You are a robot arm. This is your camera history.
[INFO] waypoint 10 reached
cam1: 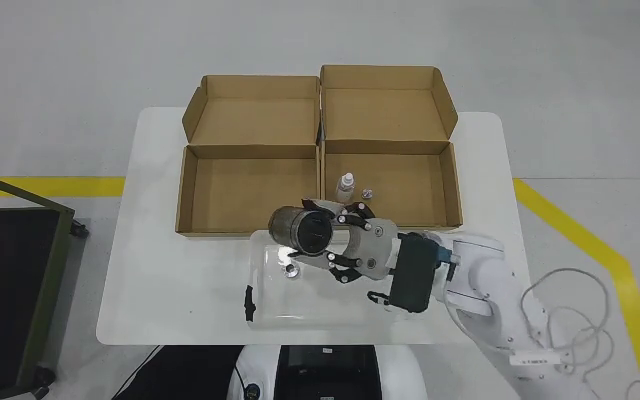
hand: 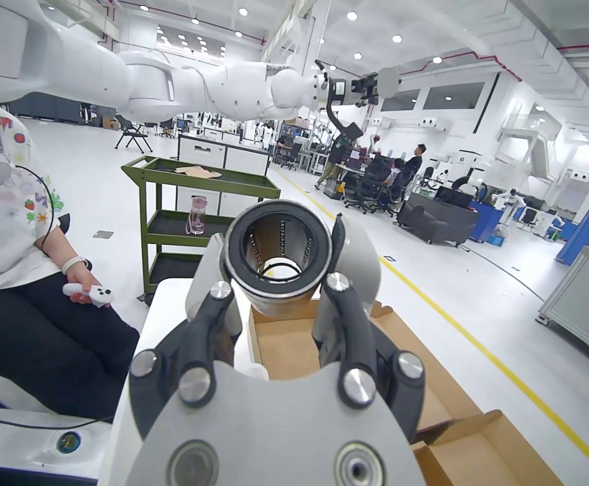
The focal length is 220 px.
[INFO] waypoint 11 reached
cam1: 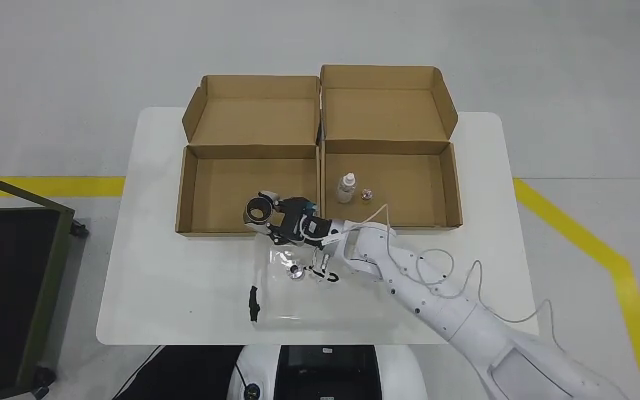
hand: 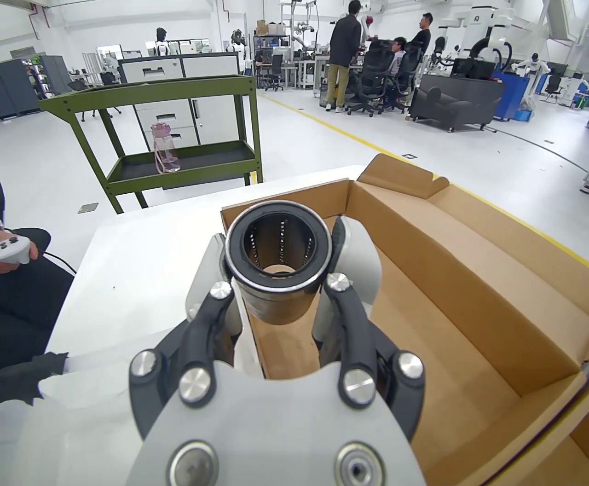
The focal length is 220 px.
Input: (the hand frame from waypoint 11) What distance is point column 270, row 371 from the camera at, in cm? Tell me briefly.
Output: Point column 270, row 371 is at a depth of 21 cm.
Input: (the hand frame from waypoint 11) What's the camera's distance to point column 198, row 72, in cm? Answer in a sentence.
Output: The range from the camera to point column 198, row 72 is 139 cm.
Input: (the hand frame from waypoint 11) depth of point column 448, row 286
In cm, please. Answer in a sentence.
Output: The z-distance from the camera to point column 448, row 286 is 23 cm.
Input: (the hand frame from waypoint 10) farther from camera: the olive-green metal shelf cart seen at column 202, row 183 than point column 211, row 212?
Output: no
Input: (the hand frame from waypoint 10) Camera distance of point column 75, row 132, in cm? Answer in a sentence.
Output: The camera is separated from point column 75, row 132 by 466 cm.
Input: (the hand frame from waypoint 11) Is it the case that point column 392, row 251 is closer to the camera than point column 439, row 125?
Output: yes
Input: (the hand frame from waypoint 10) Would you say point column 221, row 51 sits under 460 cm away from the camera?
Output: no
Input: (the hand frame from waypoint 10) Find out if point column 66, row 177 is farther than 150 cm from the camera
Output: yes
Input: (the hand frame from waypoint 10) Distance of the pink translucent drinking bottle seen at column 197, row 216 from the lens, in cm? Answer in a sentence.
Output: In camera coordinates, the pink translucent drinking bottle seen at column 197, row 216 has a depth of 127 cm.
